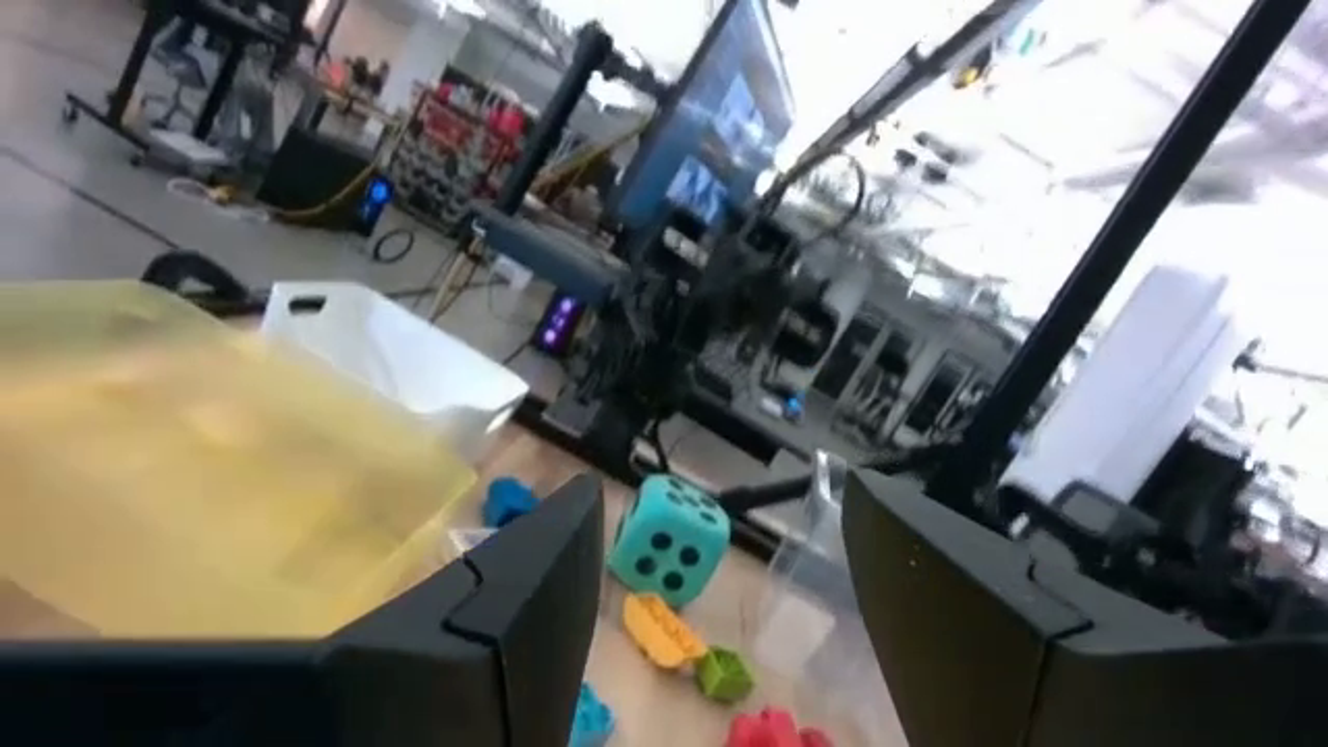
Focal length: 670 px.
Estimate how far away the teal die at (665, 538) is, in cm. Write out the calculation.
Real size ≈ 8.6 cm
Edge pixels: (622, 517), (717, 565)
Size in pixels = √((717 - 622)² + (565 - 517)²) = 106 px
Distance = focal length · real size / size in pixels = 670 · 8.6 / 106 = 54.4 cm
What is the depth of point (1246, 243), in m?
3.514
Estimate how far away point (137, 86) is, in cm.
420.6
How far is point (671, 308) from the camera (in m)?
0.735
